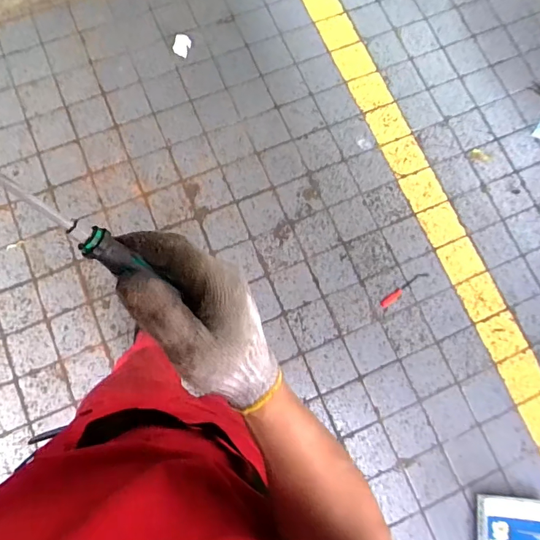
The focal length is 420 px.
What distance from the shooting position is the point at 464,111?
1646 mm

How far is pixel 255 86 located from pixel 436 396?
136.9 cm

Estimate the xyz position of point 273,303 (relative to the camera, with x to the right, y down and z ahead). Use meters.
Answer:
(0.012, 0.121, 1.511)

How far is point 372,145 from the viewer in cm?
160.8

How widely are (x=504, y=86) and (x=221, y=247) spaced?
129.5cm

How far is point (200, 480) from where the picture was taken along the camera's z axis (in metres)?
0.403

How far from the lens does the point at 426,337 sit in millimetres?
1509

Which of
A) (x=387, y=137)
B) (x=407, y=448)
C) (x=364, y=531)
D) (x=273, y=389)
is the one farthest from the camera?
(x=387, y=137)

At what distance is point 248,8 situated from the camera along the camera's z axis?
1.776 meters

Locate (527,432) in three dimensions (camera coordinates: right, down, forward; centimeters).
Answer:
(96.4, 60.8, 156.4)

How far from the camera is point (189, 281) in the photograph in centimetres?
28.3

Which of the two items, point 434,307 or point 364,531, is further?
point 434,307

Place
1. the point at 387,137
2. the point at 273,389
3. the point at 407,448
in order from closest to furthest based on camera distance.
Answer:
1. the point at 273,389
2. the point at 407,448
3. the point at 387,137

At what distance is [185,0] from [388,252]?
135.7 centimetres

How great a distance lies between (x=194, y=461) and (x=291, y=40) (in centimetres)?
175.2

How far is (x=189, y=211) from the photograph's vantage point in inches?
61.51

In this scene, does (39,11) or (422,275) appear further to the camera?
(39,11)

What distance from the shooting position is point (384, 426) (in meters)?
1.474

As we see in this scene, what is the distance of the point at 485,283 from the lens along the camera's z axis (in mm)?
1511

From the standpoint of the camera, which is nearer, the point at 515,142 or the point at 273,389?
the point at 273,389

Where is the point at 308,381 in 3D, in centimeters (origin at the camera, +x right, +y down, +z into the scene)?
(13.8, 39.3, 147.3)

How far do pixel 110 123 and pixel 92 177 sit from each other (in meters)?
0.235

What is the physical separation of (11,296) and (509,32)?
7.249ft
